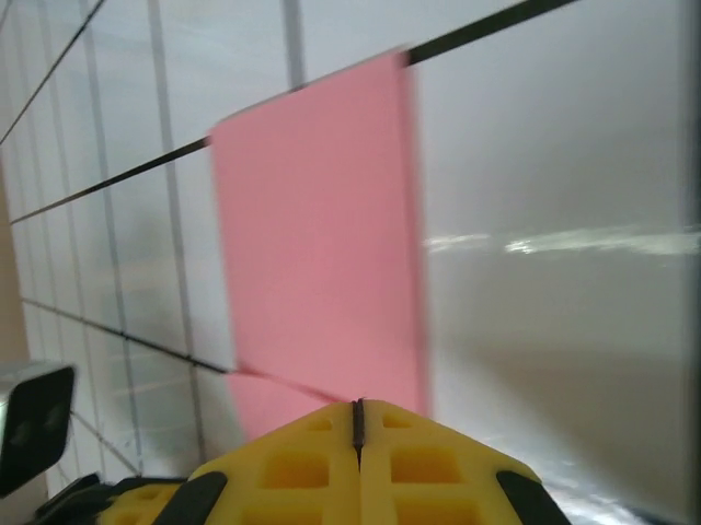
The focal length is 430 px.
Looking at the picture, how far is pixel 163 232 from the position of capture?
220 mm

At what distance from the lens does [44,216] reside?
419 millimetres

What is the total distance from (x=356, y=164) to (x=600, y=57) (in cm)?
6.3

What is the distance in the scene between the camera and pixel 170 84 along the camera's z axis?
19.7cm

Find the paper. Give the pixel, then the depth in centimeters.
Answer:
(318, 252), 13.8 centimeters

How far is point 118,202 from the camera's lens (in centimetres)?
26.4

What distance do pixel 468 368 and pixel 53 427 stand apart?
0.176 meters

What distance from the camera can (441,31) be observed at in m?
0.099

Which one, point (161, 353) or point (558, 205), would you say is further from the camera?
point (161, 353)

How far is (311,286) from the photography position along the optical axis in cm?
14.2

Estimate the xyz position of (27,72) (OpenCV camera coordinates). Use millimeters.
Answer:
(-298, -180, 397)

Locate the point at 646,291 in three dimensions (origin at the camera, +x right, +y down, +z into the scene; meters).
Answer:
(0.053, 0.004, 0.077)

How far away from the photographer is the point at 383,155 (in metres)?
0.115

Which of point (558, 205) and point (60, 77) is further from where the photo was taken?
point (60, 77)

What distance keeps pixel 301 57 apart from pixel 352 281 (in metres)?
0.071

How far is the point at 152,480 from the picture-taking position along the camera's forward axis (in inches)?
7.81

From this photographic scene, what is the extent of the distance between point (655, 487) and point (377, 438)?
2.11 inches

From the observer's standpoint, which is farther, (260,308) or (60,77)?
(60,77)
